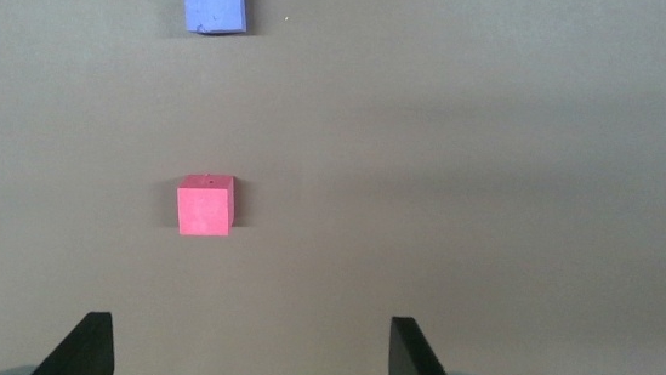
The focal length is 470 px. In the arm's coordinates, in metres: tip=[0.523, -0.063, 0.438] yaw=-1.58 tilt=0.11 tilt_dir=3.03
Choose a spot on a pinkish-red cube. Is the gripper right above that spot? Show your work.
Pinkish-red cube: pixel (205, 205)
Spot straight below the gripper: (277, 147)
Offset right in the picture ≈ -0.084 m
Offset up in the picture ≈ -0.059 m
Picture right, in the arm's axes = (cos(yaw), sin(yaw)) = (cos(-1.58), sin(-1.58)) = (-0.009, -1.000)
Picture up, in the arm's axes = (-sin(yaw), cos(yaw)) = (1.000, -0.009)
Move = offset right · picture right + offset up · picture up = -0.084 · (-0.009, -1.000) + (-0.059) · (1.000, -0.009) = (-0.058, 0.085) m
Goal = tip + move = (0.523, -0.063) + (-0.058, 0.085) = (0.465, 0.022) m
Length of the move = √((-0.058)² + 0.085²) = 0.103 m
Lined up (within 0.02 m)? 0.103 ≥ 0.02, so no
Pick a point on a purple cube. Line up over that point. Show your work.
Purple cube: pixel (215, 0)
Spot straight below the gripper: (277, 147)
Offset right in the picture ≈ -0.061 m
Offset up in the picture ≈ 0.170 m
Picture right, in the arm's axes = (cos(yaw), sin(yaw)) = (cos(-1.58), sin(-1.58)) = (-0.009, -1.000)
Picture up, in the arm's axes = (-sin(yaw), cos(yaw)) = (1.000, -0.009)
Move = offset right · picture right + offset up · picture up = -0.061 · (-0.009, -1.000) + 0.170 · (1.000, -0.009) = (0.171, 0.059) m
Goal = tip + move = (0.523, -0.063) + (0.171, 0.059) = (0.694, -0.004) m
Length of the move = √(0.171² + 0.059²) = 0.181 m
Lined up before moving (within 0.02 m)? 0.181 ≥ 0.02, so no
